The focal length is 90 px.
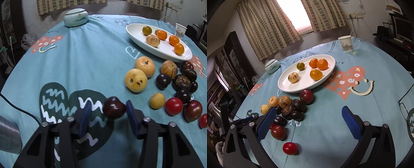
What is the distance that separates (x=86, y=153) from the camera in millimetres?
90

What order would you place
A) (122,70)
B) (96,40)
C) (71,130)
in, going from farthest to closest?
(96,40) > (122,70) > (71,130)

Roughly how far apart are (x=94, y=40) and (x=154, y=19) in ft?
3.646

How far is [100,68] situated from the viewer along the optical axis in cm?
18.3

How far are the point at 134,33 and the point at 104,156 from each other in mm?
344

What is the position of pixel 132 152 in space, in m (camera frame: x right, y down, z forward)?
(0.036, 0.092, 0.090)

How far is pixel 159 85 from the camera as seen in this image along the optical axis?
0.145 meters

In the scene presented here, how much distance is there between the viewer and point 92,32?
0.988ft

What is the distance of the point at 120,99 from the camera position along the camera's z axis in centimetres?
14.1

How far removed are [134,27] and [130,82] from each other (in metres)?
0.272

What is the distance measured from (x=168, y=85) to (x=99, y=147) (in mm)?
172

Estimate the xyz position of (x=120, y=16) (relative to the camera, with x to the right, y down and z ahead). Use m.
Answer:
(0.101, -0.417, 0.440)

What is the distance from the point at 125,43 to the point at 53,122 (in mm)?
261

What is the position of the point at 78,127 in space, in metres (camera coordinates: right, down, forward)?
(-0.023, 0.039, 0.073)

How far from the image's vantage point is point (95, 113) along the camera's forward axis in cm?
12.6

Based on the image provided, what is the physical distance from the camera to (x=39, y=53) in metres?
0.229

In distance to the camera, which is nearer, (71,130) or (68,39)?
(71,130)

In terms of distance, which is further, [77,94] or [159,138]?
[77,94]

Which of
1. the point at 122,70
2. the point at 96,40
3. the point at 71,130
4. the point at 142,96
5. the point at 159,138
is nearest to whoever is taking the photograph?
the point at 71,130

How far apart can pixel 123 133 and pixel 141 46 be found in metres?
0.202

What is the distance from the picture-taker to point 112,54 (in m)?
0.214

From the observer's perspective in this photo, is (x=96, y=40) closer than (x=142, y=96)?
No

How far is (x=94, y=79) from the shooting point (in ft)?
0.541
